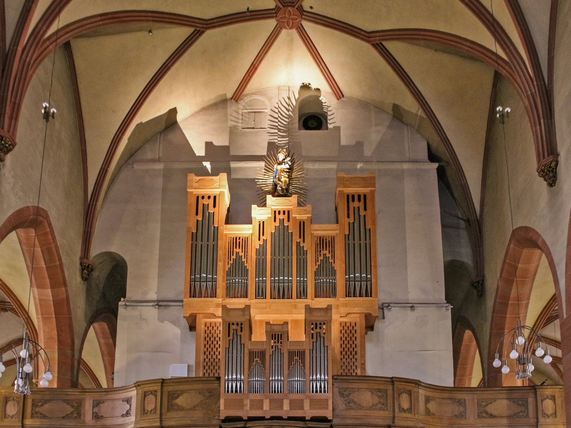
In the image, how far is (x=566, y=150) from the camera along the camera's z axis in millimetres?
15130

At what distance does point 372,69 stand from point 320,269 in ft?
18.4

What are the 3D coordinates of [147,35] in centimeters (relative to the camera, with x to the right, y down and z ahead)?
(-313, -405, 1936)

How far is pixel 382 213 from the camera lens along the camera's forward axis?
2078 centimetres

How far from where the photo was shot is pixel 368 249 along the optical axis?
739 inches

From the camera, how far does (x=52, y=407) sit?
16.3 metres

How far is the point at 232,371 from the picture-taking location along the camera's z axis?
51.4ft

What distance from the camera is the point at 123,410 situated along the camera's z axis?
53.0ft

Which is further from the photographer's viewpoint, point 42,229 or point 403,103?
point 403,103

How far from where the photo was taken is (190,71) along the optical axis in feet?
68.9

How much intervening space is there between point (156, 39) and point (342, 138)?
17.8ft

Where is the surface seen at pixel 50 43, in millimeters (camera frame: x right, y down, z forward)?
(-4500, -3267, 16355)

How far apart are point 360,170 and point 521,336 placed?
7638 mm

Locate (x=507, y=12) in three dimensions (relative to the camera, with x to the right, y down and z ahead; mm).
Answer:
(4207, -3809, 16145)

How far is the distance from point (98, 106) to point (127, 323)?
16.7ft

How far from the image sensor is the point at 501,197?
1929 centimetres

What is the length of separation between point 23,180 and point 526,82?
978cm

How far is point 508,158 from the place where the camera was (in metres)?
18.7

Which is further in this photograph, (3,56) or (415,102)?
(415,102)

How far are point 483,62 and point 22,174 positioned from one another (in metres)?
10.1

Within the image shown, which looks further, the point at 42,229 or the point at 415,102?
the point at 415,102
